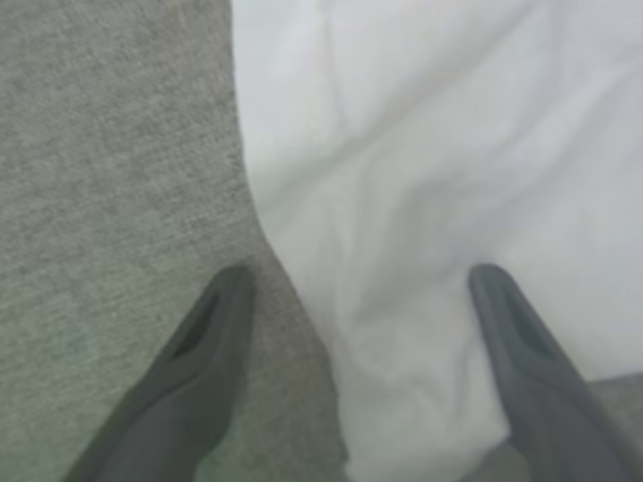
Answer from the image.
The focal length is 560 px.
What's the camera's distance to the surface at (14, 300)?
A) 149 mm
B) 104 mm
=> B
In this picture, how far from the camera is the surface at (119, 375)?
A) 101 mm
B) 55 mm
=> A
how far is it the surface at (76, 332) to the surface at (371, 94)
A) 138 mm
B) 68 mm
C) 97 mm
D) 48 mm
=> B
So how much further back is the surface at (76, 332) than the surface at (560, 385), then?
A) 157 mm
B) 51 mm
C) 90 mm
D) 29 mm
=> D
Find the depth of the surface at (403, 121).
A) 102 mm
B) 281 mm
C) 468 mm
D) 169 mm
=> A
